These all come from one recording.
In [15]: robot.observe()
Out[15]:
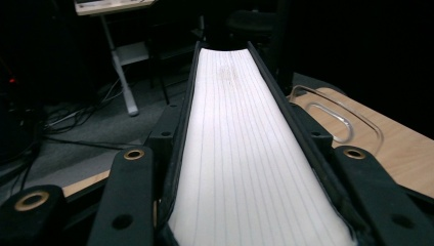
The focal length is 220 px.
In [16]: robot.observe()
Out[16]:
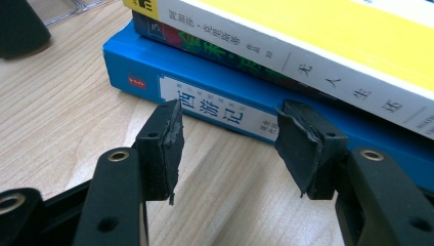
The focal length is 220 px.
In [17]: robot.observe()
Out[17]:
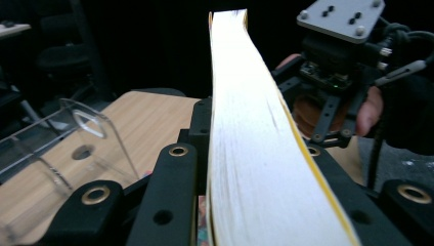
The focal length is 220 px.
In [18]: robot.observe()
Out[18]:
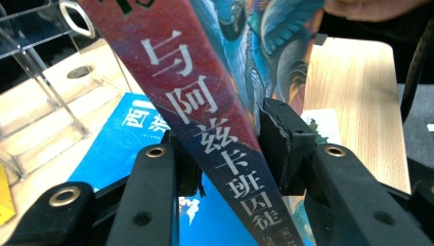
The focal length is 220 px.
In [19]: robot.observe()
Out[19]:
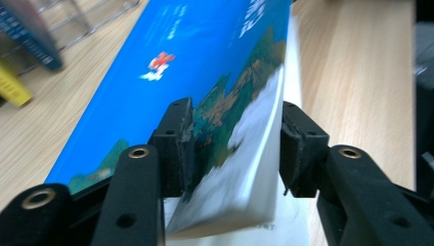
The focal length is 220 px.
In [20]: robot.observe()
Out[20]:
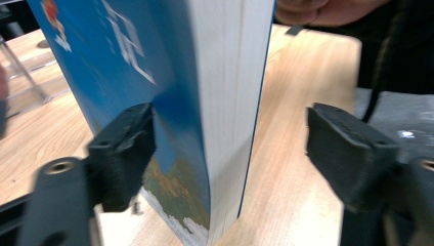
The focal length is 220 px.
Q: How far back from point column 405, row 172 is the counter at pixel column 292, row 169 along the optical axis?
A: Estimated 0.5 ft.
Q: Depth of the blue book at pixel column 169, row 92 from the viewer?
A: Its depth is about 0.3 ft.
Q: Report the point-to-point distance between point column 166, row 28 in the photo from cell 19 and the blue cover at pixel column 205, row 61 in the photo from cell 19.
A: They're about 0.2 ft apart.
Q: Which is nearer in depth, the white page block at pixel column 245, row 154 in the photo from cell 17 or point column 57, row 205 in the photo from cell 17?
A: The white page block at pixel column 245, row 154 in the photo from cell 17 is the nearer one.
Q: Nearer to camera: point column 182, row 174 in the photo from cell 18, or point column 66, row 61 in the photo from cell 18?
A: That's point column 182, row 174 in the photo from cell 18.
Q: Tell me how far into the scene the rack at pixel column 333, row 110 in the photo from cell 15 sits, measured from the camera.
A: 1.7 ft from the camera.
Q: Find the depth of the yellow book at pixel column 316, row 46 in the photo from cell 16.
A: The depth is 0.3 ft.
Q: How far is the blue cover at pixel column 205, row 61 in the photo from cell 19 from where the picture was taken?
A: It's 0.6 ft away.
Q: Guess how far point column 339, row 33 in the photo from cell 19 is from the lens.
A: About 0.8 ft from the camera.
